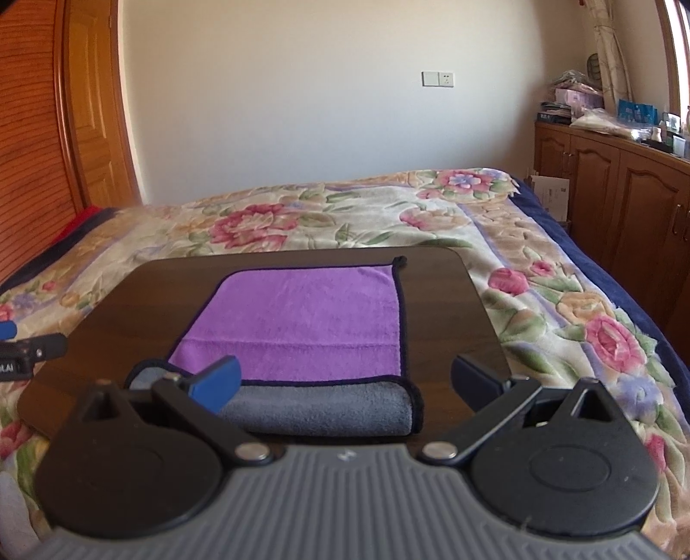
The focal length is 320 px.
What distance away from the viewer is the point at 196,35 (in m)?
1.259

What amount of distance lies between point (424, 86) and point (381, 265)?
4.514 ft

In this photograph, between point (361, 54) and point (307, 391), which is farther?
point (361, 54)

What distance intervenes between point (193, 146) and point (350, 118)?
0.944 m

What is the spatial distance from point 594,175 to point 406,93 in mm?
1006

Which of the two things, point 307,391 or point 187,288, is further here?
point 187,288

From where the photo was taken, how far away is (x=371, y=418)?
0.243 meters

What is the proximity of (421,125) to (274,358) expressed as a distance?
5.108ft

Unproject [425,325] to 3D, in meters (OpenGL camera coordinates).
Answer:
(0.092, -0.049, -0.372)

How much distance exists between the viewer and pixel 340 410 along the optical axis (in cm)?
25.1

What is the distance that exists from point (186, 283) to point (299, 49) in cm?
148.2

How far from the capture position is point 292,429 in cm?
24.7

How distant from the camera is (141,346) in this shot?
365mm

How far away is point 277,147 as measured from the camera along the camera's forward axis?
1.622m

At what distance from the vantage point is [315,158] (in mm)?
1642

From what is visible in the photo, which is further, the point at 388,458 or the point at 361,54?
the point at 361,54

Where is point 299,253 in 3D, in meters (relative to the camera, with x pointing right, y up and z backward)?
(-0.089, 0.054, -0.571)

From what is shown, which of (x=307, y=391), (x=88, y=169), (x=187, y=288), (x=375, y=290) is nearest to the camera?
(x=307, y=391)

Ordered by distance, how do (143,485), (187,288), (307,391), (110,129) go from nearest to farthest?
(143,485) < (307,391) < (187,288) < (110,129)

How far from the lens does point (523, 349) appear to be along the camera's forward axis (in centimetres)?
31.6

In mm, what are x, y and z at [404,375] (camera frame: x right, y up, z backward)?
(55, -90, -304)

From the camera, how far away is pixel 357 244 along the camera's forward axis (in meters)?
0.603

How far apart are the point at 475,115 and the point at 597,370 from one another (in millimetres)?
1589
